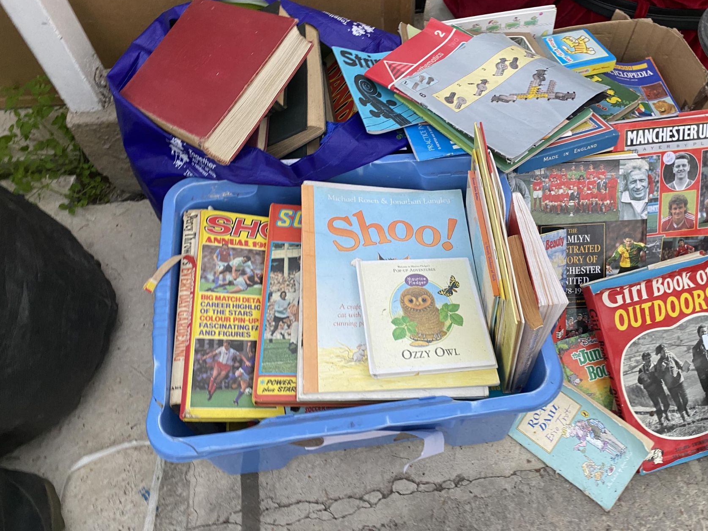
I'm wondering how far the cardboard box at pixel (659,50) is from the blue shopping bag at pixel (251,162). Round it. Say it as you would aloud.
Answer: seventy-one centimetres
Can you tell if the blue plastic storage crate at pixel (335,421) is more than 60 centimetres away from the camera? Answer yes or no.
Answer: yes
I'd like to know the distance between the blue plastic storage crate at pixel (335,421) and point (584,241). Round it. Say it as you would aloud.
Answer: forty-nine centimetres
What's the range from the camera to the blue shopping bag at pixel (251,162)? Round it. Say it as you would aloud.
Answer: one hundred centimetres
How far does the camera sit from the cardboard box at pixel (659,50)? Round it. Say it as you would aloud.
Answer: one hundred twenty-three centimetres
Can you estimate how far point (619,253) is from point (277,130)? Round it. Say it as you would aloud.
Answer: fifty-five centimetres
